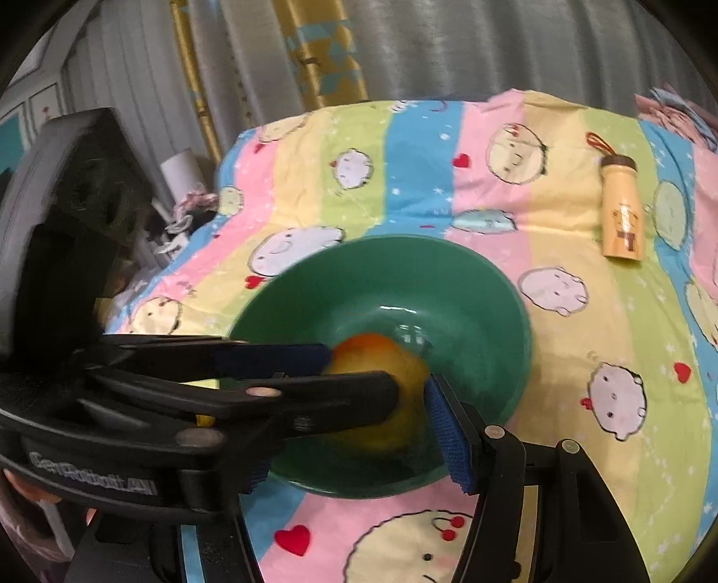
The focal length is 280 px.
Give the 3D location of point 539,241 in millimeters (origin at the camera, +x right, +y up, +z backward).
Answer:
(250, 88, -312)

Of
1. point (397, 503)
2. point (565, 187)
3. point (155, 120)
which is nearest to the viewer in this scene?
point (397, 503)

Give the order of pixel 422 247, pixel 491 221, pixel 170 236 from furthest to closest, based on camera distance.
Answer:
1. pixel 170 236
2. pixel 491 221
3. pixel 422 247

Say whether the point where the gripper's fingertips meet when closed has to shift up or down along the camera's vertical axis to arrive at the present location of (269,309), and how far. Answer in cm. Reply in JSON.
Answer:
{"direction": "up", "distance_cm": 3.4}

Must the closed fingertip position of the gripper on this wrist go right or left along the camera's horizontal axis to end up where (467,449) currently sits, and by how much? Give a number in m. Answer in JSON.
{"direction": "right", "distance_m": 0.032}

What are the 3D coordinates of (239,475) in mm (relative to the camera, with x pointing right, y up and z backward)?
(-23, -32, -43)

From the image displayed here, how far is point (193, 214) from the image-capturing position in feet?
2.24

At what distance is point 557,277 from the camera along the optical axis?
25.3 centimetres

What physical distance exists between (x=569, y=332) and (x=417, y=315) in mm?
151

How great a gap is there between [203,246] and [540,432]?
659 mm

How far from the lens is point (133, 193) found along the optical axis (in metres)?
0.09

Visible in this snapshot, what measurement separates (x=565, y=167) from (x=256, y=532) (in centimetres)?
53.8

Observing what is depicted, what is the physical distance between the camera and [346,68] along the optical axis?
65.0 centimetres

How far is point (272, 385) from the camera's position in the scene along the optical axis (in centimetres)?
7.2

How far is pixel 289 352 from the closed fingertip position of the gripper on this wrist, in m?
0.04

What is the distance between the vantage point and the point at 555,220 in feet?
1.06

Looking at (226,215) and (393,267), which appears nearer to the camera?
(393,267)

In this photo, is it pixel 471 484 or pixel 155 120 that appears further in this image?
pixel 155 120

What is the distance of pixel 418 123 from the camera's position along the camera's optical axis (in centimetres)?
37.3

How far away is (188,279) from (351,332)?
375 mm

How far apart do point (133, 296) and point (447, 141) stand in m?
1.11

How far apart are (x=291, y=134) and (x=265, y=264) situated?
0.30m

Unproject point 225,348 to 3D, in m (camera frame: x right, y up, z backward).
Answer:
(-0.064, -0.021, -0.123)

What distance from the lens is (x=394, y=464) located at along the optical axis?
0.15m

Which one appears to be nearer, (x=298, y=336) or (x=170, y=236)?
(x=298, y=336)

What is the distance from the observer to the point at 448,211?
40.8 centimetres

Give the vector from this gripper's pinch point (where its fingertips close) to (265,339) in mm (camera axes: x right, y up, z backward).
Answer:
(-77, 9, -92)
